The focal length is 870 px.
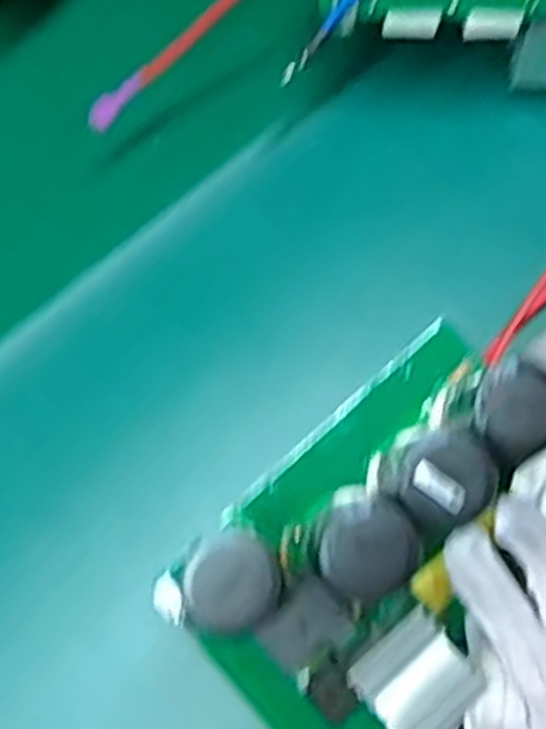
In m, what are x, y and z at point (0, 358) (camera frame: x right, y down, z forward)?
(-0.132, -0.003, 0.428)

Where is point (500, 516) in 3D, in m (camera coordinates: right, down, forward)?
(0.084, 0.055, 0.320)

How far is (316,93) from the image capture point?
41.5 centimetres

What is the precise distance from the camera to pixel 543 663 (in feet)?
0.94

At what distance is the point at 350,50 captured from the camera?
40.4 cm

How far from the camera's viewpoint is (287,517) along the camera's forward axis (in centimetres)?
34.8

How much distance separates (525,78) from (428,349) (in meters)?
0.14

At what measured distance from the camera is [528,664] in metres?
0.29

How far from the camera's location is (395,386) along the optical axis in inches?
14.10

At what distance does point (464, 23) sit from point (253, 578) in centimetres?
23.6

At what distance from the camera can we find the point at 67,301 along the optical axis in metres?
0.43

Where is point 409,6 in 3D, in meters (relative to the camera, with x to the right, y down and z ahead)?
(0.056, -0.146, 0.353)

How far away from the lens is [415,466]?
297 mm

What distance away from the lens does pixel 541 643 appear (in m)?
0.29
